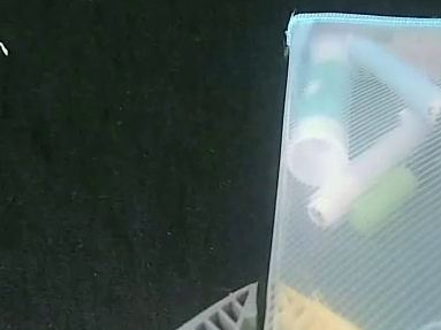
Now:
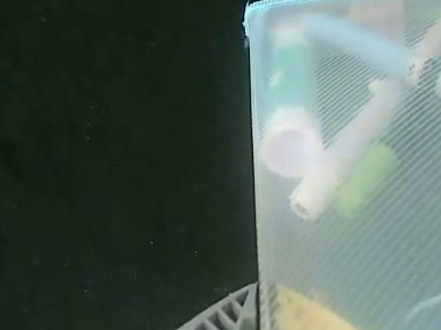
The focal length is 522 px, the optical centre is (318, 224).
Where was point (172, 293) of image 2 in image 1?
[182, 287]
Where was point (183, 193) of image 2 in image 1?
[207, 189]
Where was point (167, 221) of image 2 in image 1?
[187, 214]
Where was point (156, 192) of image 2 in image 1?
[180, 185]
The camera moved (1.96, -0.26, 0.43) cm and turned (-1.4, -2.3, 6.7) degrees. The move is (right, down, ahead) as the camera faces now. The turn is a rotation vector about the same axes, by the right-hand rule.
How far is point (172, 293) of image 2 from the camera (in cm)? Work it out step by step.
Same point in image 1: (182, 287)
Lens distortion: small
Without the rotation = (182, 287) rotated by (1.4, 2.3, -6.7) degrees = (212, 288)
Disparity in x = 212 − 172 = 40 px
Pixels from centre = 212 − 318 = -106 px
Depth = (focal length × move right − pixels from centre × move ahead) / disparity = (522 × 1.96 − (-106) × 0.43) / 40 = (1023.12 − (-45.58)) / 40 = 1068.7 / 40 = 26.7 cm
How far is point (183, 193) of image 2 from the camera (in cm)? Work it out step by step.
Same point in image 1: (207, 189)
Lens distortion: small
Without the rotation = (207, 189) rotated by (1.4, 2.3, -6.7) degrees = (224, 188)
Disparity in x = 224 − 183 = 41 px
Pixels from centre = 224 − 318 = -94 px
Depth = (focal length × move right − pixels from centre × move ahead) / disparity = (522 × 1.96 − (-94) × 0.43) / 41 = (1023.12 − (-40.42)) / 41 = 1063.54 / 41 = 25.9 cm
